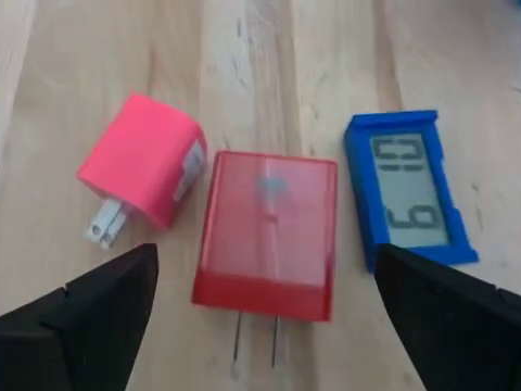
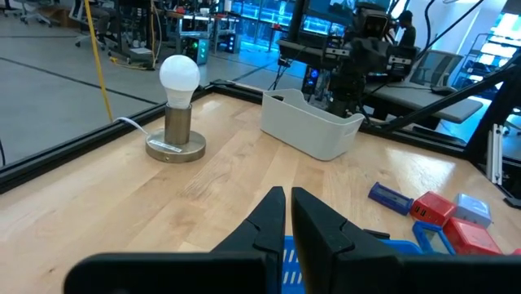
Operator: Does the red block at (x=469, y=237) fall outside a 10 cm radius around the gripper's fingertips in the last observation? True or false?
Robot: True
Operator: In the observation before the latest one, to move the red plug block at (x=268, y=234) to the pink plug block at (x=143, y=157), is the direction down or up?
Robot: up
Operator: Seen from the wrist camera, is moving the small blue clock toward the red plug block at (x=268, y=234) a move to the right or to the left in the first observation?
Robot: left
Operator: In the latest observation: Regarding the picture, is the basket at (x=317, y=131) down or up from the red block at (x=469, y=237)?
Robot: up
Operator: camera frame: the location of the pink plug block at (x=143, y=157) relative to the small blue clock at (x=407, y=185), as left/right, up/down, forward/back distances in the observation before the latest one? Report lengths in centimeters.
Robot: 9.7 left, then 0.9 up, then 1.1 back
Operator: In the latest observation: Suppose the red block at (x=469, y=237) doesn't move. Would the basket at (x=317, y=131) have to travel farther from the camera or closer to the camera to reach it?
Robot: closer
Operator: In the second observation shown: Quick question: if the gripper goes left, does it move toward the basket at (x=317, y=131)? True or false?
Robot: False
